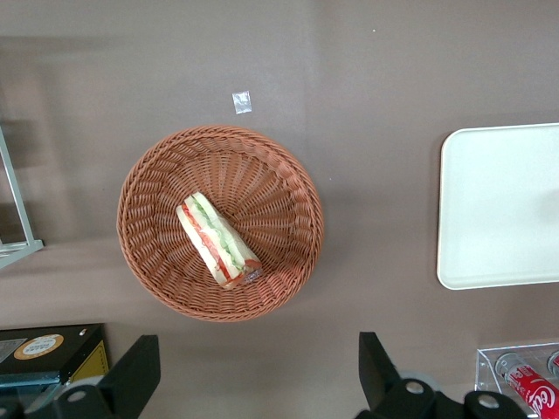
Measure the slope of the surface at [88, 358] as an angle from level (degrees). 88
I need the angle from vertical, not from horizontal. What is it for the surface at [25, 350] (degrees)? 3
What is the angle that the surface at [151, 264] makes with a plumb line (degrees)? 29
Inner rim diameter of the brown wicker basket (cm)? 27.3
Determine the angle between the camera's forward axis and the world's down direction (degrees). 12
